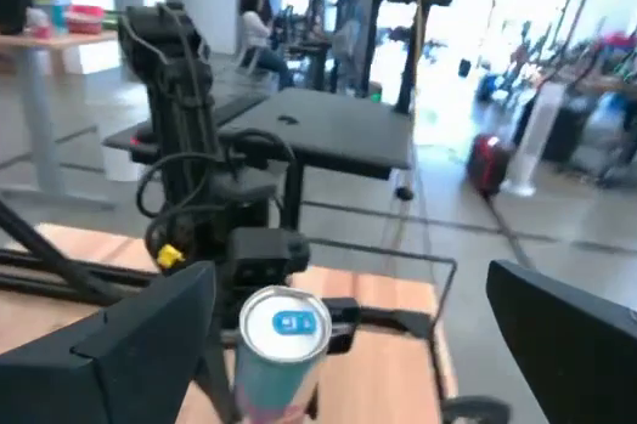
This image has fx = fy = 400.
**Question:** Compared with the jaws, is the canned beverage on the left or the right? Tell me briefly.
**Answer:** Relative to the end effector, the canned beverage falls on the left.

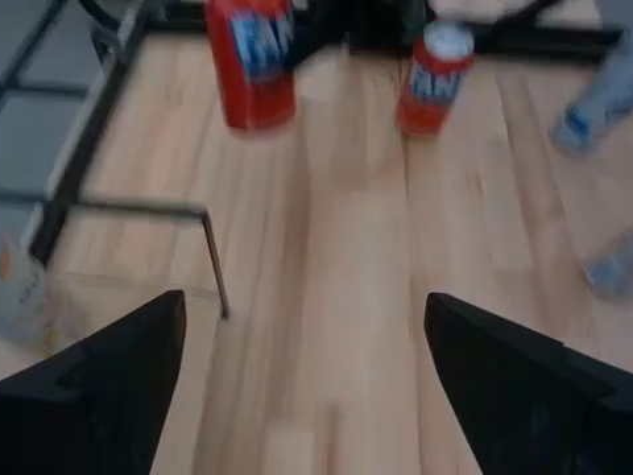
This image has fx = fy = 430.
**Question:** Compared with the jaws, is the red can at (251, 24) on the left or the right? Tell me briefly.
**Answer:** Relative to the end effector, the red can at (251, 24) falls on the left.

